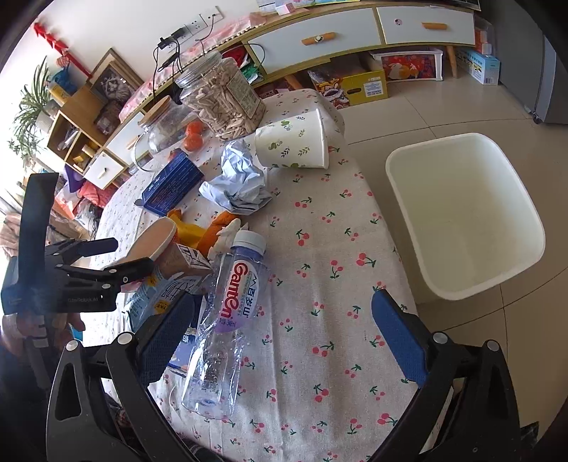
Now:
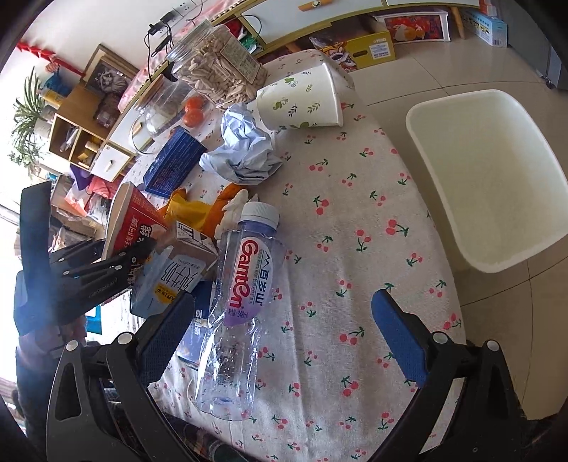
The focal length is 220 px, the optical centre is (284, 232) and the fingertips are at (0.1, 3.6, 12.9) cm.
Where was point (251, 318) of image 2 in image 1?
[237, 329]
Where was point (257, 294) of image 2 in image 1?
[244, 307]
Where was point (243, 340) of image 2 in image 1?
[230, 346]
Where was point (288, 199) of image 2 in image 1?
[274, 230]
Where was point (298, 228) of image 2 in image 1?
[282, 256]
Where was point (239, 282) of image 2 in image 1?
[230, 297]
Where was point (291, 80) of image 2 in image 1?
[287, 123]
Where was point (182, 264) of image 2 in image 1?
[178, 279]
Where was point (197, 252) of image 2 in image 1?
[193, 270]
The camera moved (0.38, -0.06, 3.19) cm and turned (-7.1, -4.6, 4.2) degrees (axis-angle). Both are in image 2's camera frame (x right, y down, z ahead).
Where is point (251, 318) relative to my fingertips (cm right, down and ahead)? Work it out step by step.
Same point in image 1: (237, 329)
Lens distortion: too large to triangulate
Depth ≈ 13.8 cm
Right of the camera ≈ -2.2 cm
Down from the camera ≈ 5.8 cm
Offset = (right, down, depth) - fingertips = (-2.2, 5.8, 13.8) - (0.1, 3.6, 12.9) = (-2.3, 2.2, 0.9) cm
Between the fingers? no
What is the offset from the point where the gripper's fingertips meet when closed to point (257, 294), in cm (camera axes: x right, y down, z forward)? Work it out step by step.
Same point in image 1: (244, 307)
Lens distortion: too large to triangulate
Depth ≈ 14.3 cm
Right of the camera ≈ -1.8 cm
Down from the camera ≈ 4.2 cm
Offset = (right, down, depth) - fingertips = (-1.8, 4.2, 14.3) - (0.1, 3.6, 12.9) = (-1.9, 0.6, 1.4) cm
Between the fingers? maybe
